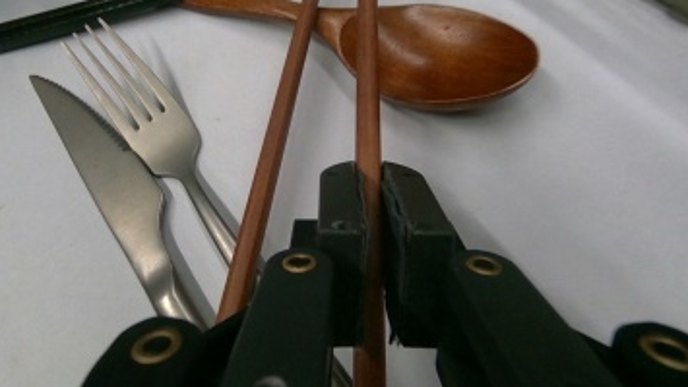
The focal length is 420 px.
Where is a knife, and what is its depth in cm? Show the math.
Location: (125, 188)
Edge pixels: (102, 210), (155, 182)
Size in the image = sqrt((155 - 102)^2 + (210 - 182)^2) = 60 px
True size: about 2.0 cm
Depth = focal length * true size / size in the image = 420 * 2.0 / 60 = 14.0 cm
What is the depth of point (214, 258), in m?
0.132
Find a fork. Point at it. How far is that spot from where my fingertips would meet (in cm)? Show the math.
Where the fingertips would meet: pixel (358, 189), depth: about 11.2 cm
Fork: pixel (161, 132), depth: about 15.5 cm
Forward = object depth - fingertip depth = 15.5 - 11.2 = 4.3 cm
Right of the fingertips: about -6.9 cm
Down from the fingertips: about -1.8 cm
Straight-line distance = sqrt(forward^2 + right^2 + down^2) = sqrt(4.3^2 + (-6.9)^2 + (-1.8)^2) = 8.3 cm
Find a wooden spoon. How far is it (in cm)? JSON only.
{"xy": [458, 59], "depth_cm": 13.5}
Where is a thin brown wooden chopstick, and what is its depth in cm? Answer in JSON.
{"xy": [239, 289], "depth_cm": 9.1}
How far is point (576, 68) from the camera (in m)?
0.139
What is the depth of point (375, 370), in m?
0.077
